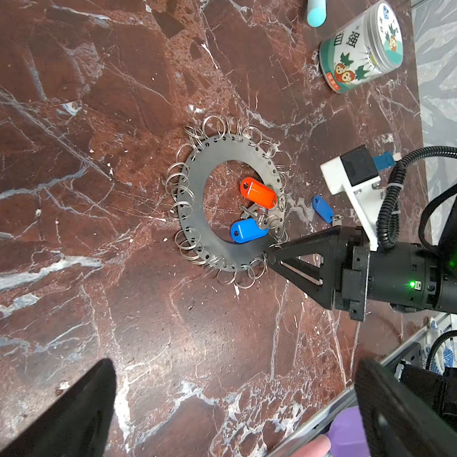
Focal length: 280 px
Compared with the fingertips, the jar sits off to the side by 175 mm to the right.
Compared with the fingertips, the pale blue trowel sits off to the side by 115 mm to the right.
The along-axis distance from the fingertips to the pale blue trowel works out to 397 mm.
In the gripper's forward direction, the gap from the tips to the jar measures 363 mm.
